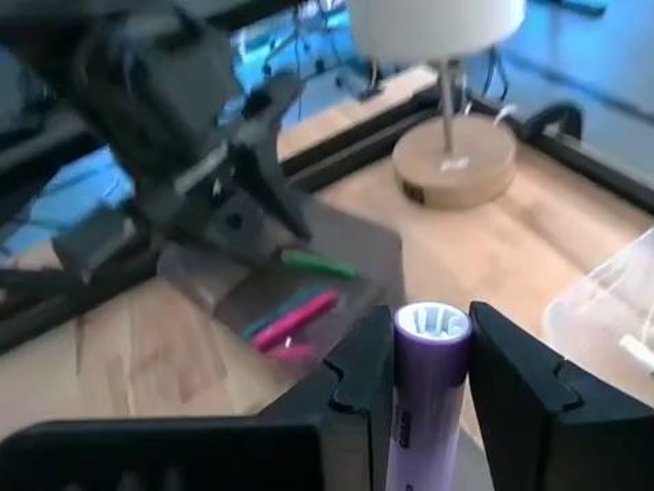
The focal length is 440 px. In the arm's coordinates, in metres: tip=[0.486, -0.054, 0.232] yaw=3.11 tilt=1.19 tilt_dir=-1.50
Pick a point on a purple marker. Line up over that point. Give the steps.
Purple marker: pixel (429, 358)
Going straight down, the gripper lands at: (435, 322)
Error right in the picture ≈ 0.000 m
Error up in the picture ≈ -0.017 m
Picture right, in the arm's axes = (cos(yaw), sin(yaw)) = (cos(3.11), sin(3.11)) = (-1.000, 0.032)
Picture up, in the arm's axes = (-sin(yaw), cos(yaw)) = (-0.032, -1.000)
Move = error right × picture right + error up × picture up = 0.000 × (-1.000, 0.032) + (-0.017) × (-0.032, -1.000) = (0.001, 0.017) m
New position = tip + move = (0.486, -0.054) + (0.001, 0.017) = (0.487, -0.037) m
Length of the move = √(0.001² + 0.017²) = 0.017 m
Lined up to begin with (within 0.02 m)? 0.017 < 0.02, so yes
